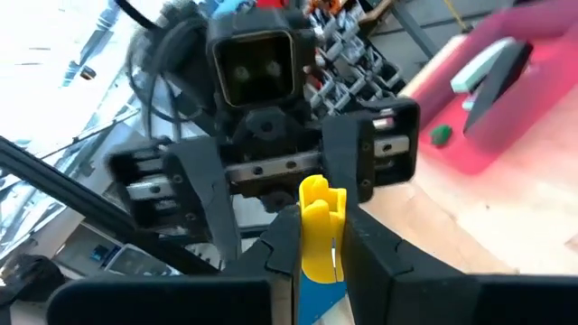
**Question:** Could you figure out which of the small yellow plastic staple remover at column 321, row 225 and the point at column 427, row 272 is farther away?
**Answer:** The small yellow plastic staple remover at column 321, row 225.

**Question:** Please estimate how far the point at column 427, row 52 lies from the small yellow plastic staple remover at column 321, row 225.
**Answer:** Around 2685 mm.

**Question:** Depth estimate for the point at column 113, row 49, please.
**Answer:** Around 3849 mm.

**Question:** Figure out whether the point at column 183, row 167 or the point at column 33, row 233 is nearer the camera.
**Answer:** The point at column 183, row 167.

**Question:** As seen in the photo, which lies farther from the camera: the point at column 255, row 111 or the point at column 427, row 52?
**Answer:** The point at column 427, row 52.

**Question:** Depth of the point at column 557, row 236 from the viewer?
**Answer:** Around 274 mm.

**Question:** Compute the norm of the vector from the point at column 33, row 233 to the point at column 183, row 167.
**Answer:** Around 5238 mm.

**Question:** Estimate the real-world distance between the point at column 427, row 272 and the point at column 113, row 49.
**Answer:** Around 4731 mm.

